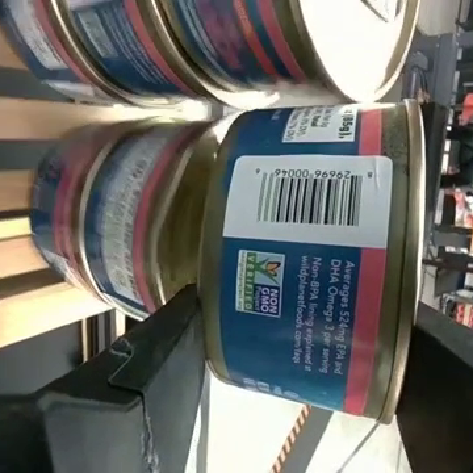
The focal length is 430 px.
How wide must the gripper open to fit around the blue-and-red label? Tell me briefly.
Looks like 38 mm.
Camera-to-blue-and-red label range? Tell me briefly.
About 86 mm.
